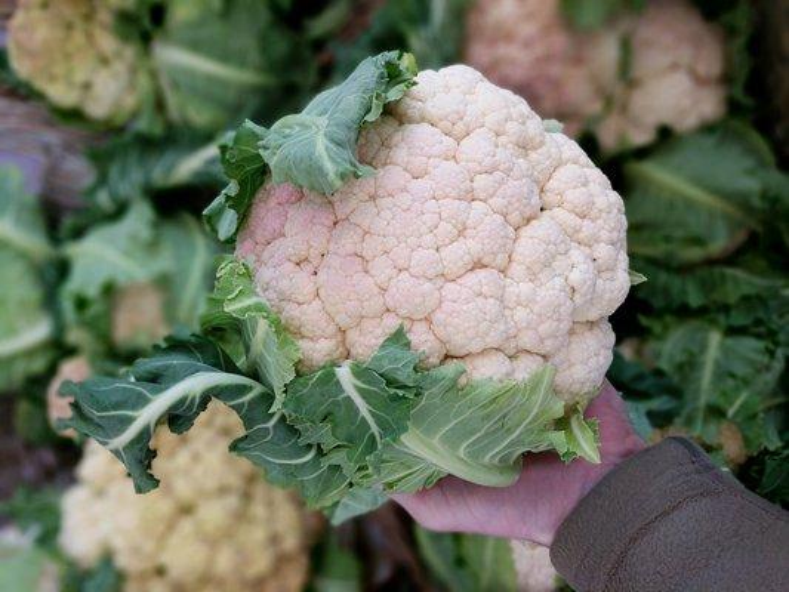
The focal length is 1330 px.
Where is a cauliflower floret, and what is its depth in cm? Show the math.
Position in the image: (453, 243)
Edges: (240, 234), (625, 249)
Size in pixels = √((625 − 240)² + (249 − 234)²) = 385 px
Real size ≈ 18.0 cm
Distance from the camera = focal length × real size ÷ size in pixels = 1330 × 18.0 ÷ 385 = 62.2 cm
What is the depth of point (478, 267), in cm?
62.1
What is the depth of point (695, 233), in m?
0.899
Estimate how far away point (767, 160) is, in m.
0.904
